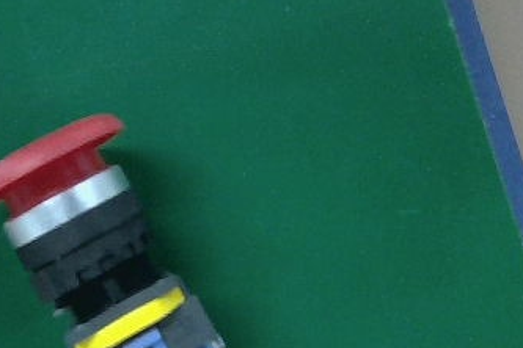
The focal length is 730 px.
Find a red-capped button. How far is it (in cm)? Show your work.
Pixel: (55, 162)
Edges: (32, 143), (58, 192)
Span in the image = sqrt((58 - 32)**2 + (192 - 143)**2) = 55 px
Actual span ~ 1.1 cm
Depth = focal length * actual span / span in the image = 730 * 1.1 / 55 = 14.6 cm
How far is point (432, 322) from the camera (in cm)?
17.6
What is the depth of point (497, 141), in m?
0.25
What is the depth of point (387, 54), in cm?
17.8
